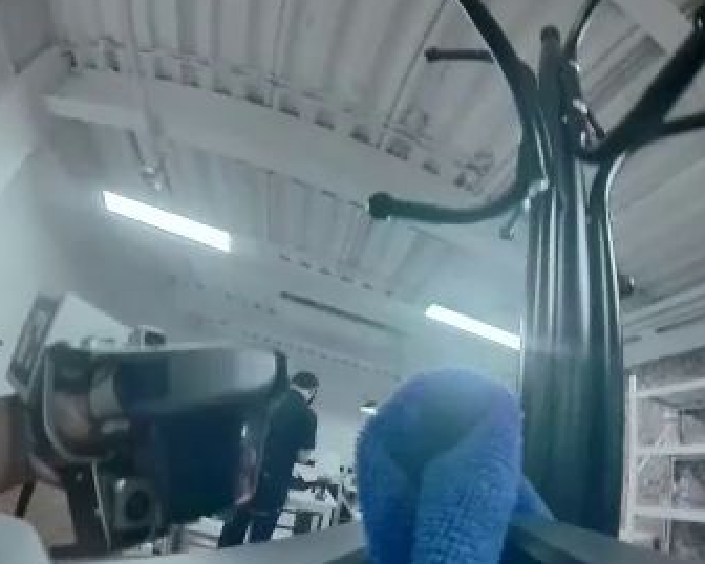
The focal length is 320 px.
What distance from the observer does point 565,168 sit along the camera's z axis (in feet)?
0.549

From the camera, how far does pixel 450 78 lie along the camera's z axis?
1.505 m

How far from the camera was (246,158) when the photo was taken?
2.059 metres

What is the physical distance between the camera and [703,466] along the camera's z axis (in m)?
1.018

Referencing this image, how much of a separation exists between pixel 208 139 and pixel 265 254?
5.374ft

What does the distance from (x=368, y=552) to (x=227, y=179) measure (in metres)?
3.034

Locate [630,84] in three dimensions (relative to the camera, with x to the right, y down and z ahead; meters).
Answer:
(1.184, -1.038, 1.058)

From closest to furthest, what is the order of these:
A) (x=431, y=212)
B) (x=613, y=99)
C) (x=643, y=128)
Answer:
(x=643, y=128), (x=431, y=212), (x=613, y=99)

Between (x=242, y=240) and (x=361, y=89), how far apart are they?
210.3 cm

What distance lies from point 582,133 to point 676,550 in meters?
2.866

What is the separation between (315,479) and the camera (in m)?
2.114

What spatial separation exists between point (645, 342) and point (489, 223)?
1.848 metres

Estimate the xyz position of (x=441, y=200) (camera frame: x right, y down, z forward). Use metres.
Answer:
(0.540, -0.535, 1.993)

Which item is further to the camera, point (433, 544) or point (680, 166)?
point (680, 166)

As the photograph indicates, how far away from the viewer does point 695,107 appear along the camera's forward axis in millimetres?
916

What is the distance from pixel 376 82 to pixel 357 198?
0.673 meters

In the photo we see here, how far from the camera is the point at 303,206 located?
2.768 meters

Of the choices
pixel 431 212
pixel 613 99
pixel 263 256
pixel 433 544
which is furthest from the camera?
pixel 263 256

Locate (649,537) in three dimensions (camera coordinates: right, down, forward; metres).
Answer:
(2.041, 1.832, 1.126)

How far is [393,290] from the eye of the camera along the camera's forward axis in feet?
11.427

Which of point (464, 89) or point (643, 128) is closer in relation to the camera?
point (643, 128)

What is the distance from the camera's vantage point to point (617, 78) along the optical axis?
42.37 inches

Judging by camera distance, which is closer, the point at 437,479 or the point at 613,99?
the point at 437,479
